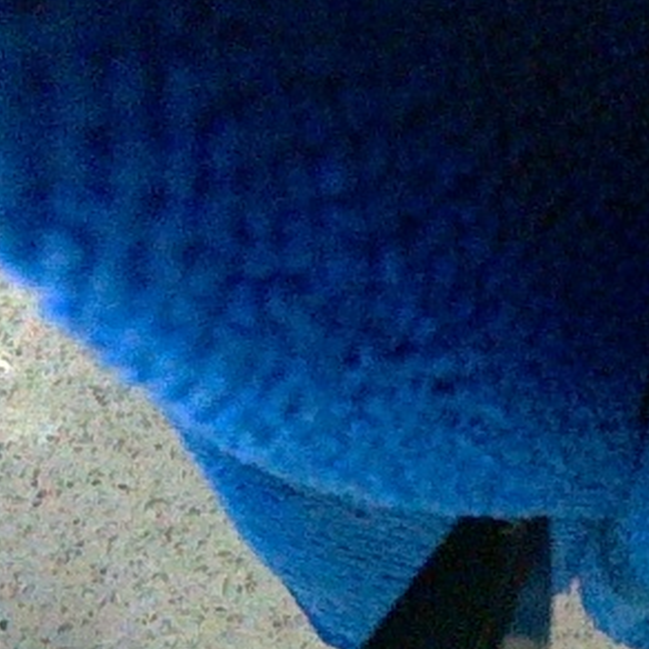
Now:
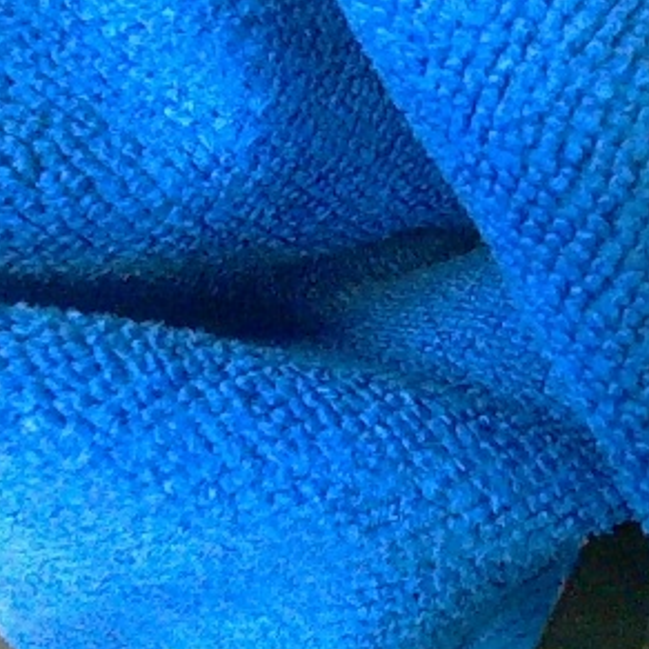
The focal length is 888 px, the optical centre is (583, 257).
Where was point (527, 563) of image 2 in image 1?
moved
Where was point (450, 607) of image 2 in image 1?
moved
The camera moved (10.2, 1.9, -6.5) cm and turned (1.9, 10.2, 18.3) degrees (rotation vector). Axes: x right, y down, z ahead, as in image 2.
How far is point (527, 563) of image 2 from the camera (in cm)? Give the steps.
Same point in image 1: it moved, so can't triangulate
Depth by eye: about 8.2 cm
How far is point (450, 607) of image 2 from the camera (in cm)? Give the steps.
Same point in image 1: it moved, so can't triangulate
Depth by eye: about 8.3 cm
